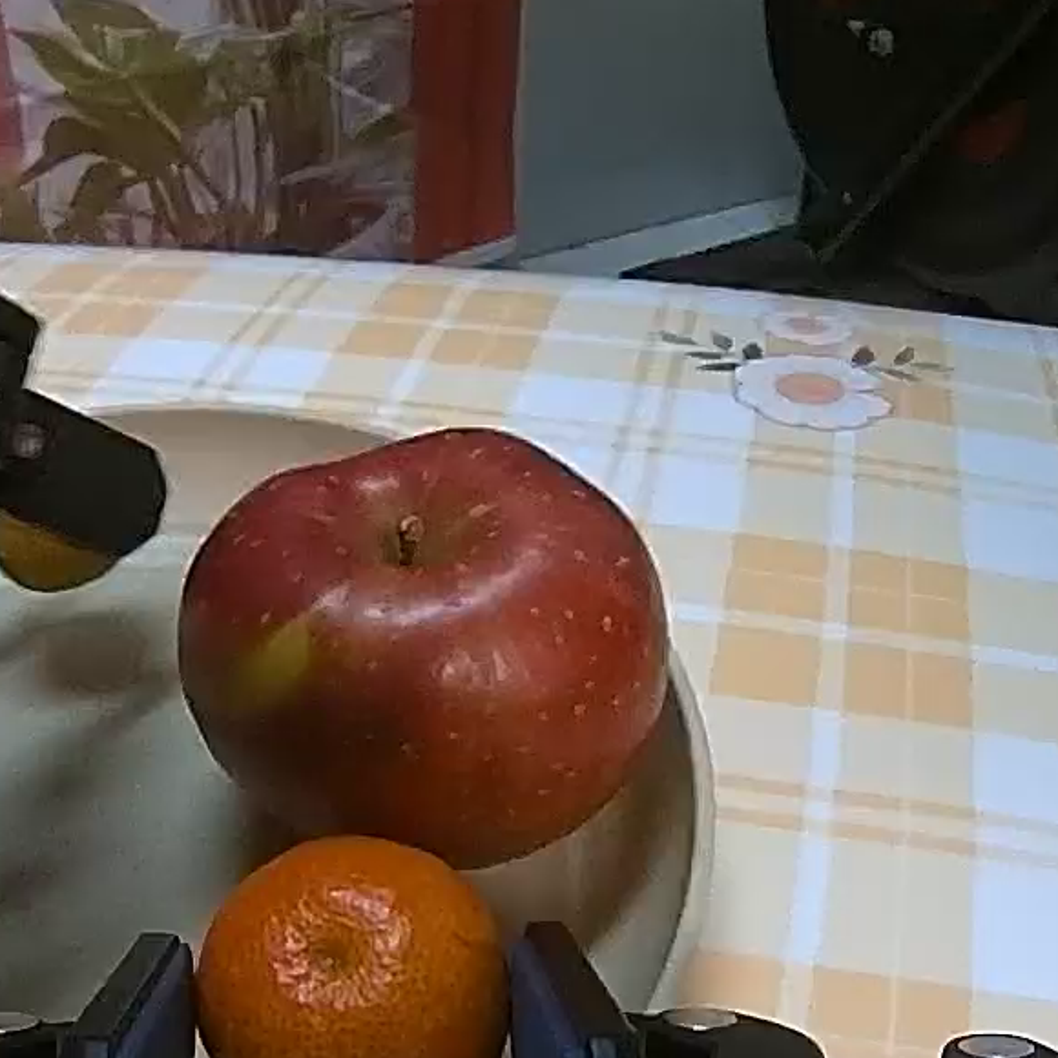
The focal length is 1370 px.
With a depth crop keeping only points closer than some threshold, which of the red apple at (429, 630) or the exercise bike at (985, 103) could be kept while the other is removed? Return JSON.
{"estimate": "the red apple"}
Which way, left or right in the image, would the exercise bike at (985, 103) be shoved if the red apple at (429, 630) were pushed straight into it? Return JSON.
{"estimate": "right"}
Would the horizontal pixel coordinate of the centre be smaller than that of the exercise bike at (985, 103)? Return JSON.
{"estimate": "yes"}
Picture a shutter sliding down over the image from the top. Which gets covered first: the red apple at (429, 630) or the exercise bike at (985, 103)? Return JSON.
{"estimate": "the exercise bike"}
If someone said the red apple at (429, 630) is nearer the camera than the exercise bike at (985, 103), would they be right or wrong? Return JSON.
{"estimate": "right"}
